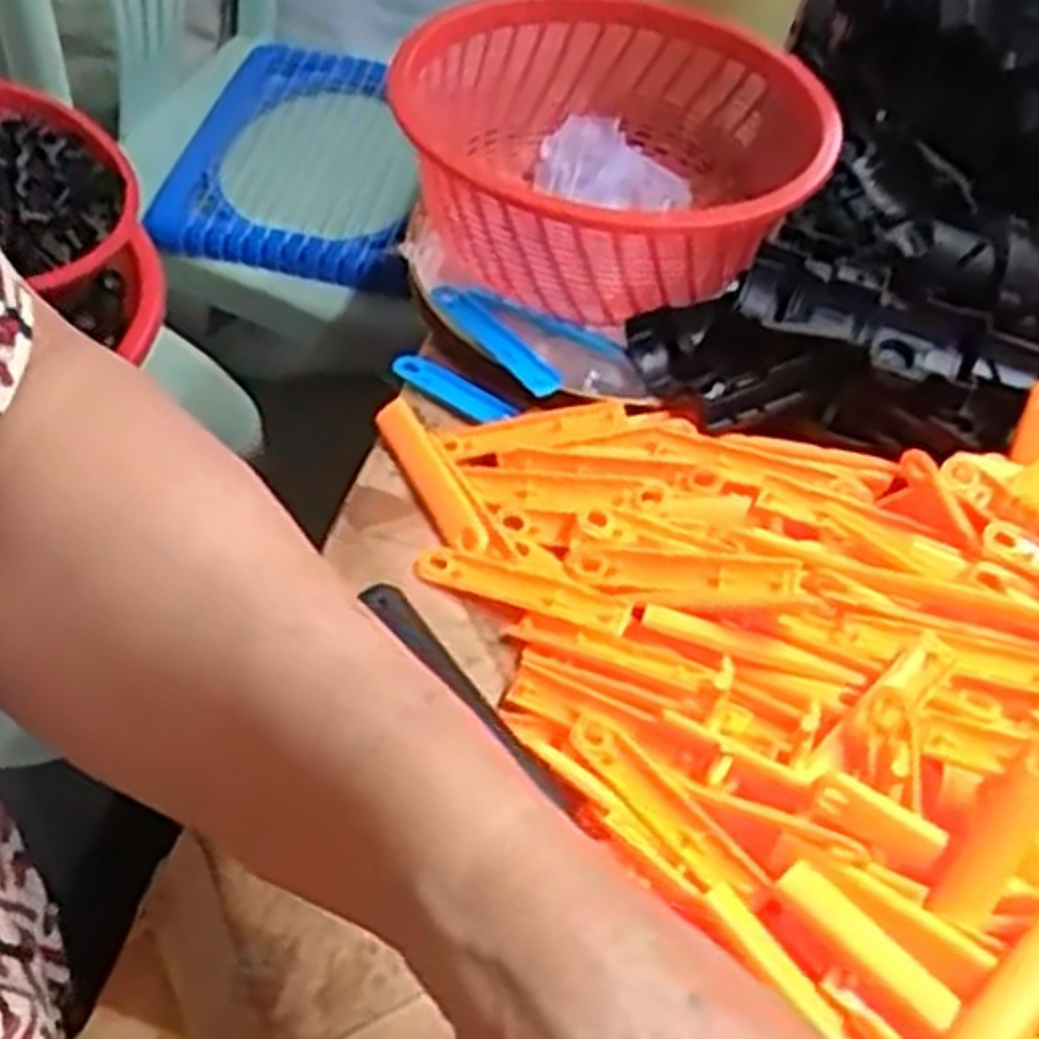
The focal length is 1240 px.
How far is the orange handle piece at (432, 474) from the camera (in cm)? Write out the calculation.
Edges: (386, 403), (476, 553)
Actual size ≈ 6.5 cm
Size in pixels = sqrt((476 - 386)^2 + (553 - 403)^2) = 175 px
Distance = focal length * actual size / size in pixels = 1240 * 6.5 / 175 = 46.1 cm
